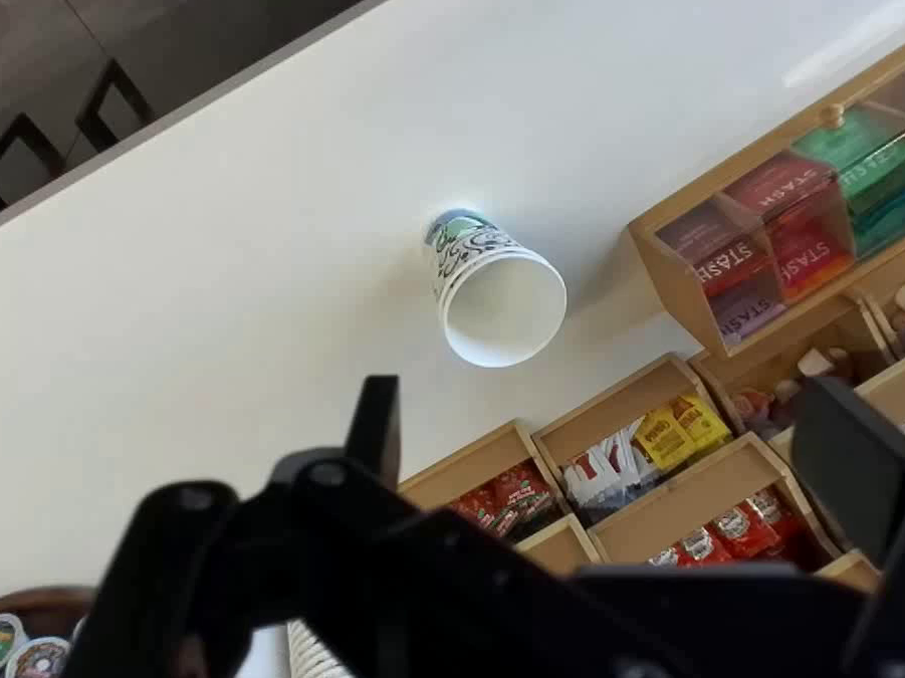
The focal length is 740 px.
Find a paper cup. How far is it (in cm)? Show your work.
Pixel: (498, 288)
Edges: (427, 256), (549, 339)
Apparent span = sqrt((549 - 427)**2 + (339 - 256)**2) = 148 px
Physical span ~ 10.8 cm
Distance from the camera = focal length * physical span / apparent span = 740 * 10.8 / 148 = 54.0 cm
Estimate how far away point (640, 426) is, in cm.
69.6
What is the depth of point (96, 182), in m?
0.500
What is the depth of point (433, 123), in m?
0.542
